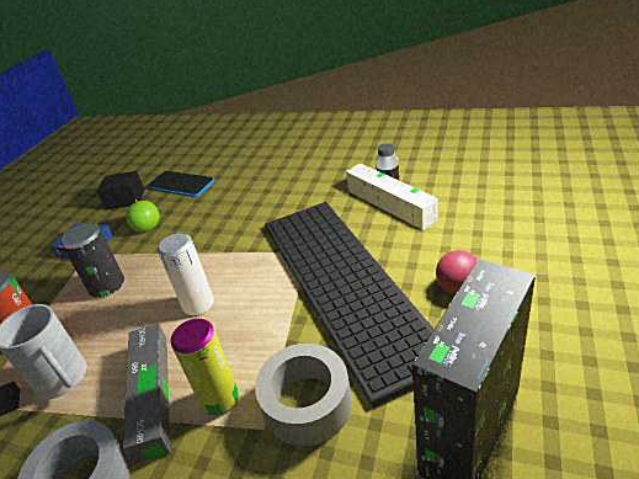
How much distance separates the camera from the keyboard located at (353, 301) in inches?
30.0 inches
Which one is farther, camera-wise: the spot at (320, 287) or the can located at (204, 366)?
the spot at (320, 287)
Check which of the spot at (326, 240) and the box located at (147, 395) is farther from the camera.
the spot at (326, 240)
